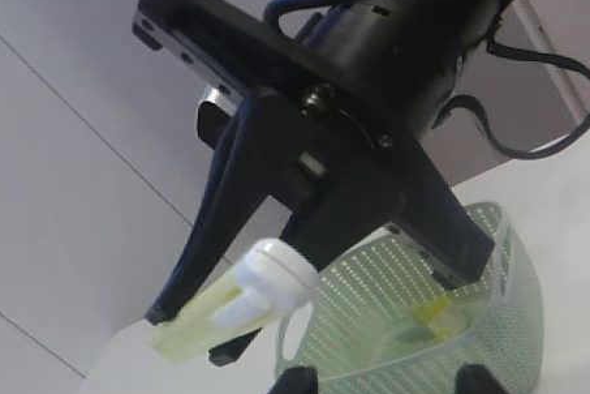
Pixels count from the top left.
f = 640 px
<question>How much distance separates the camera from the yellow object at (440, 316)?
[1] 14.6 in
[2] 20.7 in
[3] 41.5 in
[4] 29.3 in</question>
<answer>[2] 20.7 in</answer>
